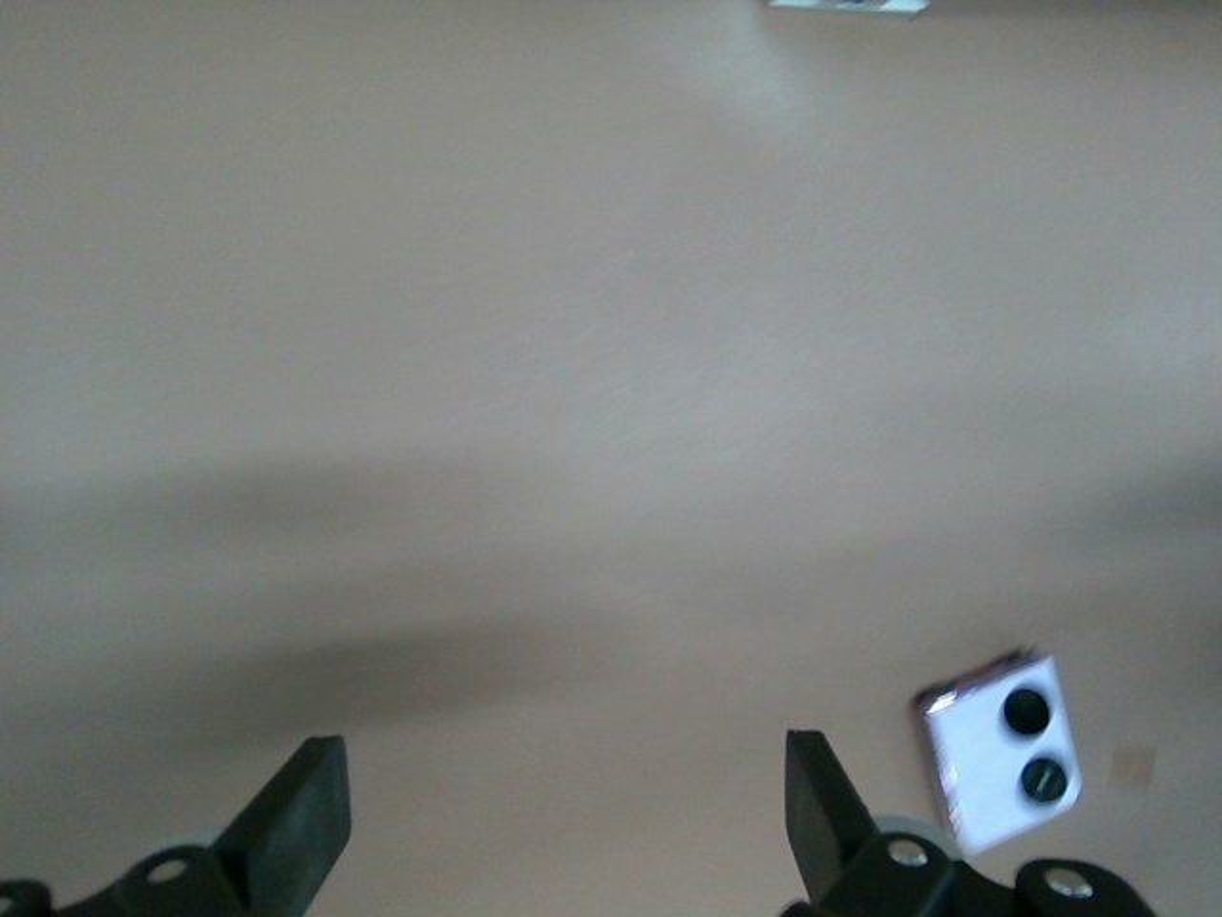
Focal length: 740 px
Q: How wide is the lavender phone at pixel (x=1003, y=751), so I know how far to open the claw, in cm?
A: 8.2
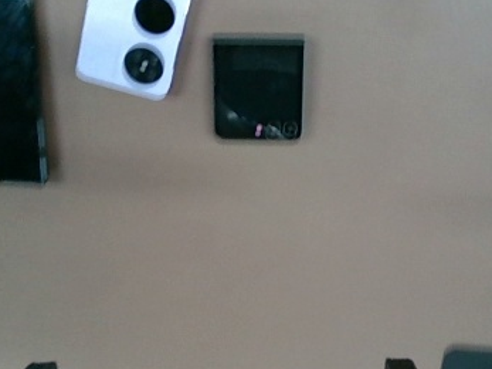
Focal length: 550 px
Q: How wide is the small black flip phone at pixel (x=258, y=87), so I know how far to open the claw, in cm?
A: 7.1
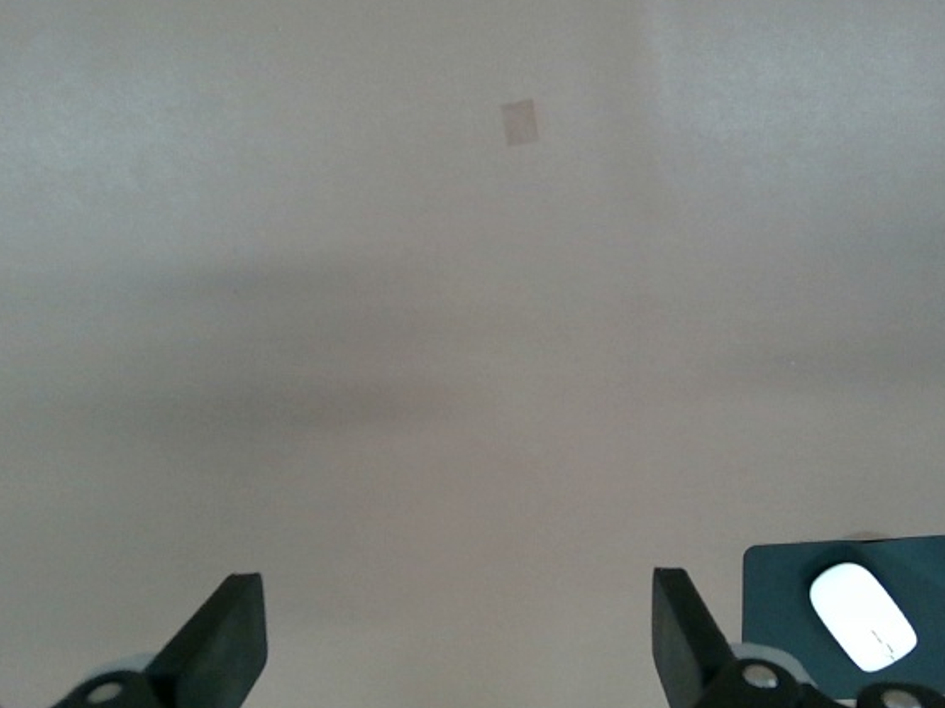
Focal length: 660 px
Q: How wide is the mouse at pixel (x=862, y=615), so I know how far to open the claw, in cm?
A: 5.8
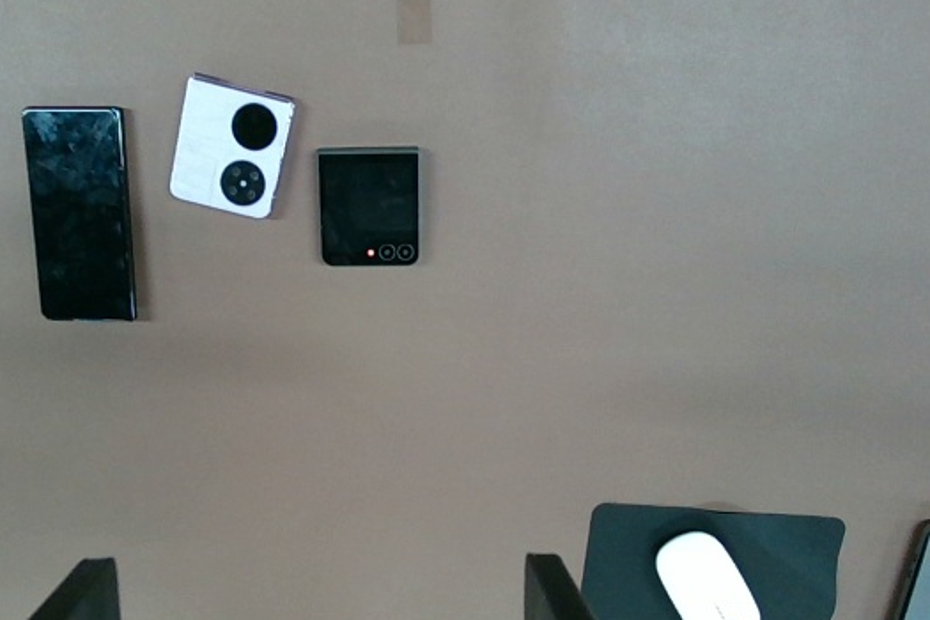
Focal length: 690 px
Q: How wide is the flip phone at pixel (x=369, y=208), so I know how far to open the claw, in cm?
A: 7.1
